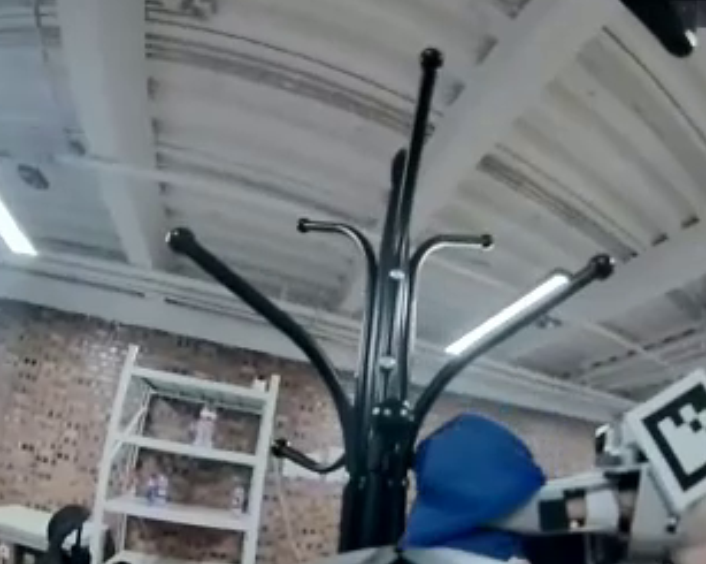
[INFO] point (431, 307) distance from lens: 9.6ft.
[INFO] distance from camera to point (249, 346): 8.9ft.
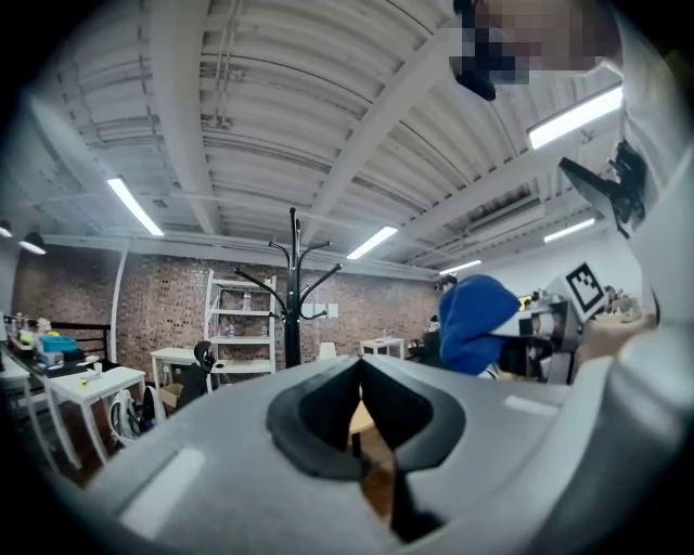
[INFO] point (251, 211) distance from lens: 7.1ft.
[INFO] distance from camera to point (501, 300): 0.5ft.
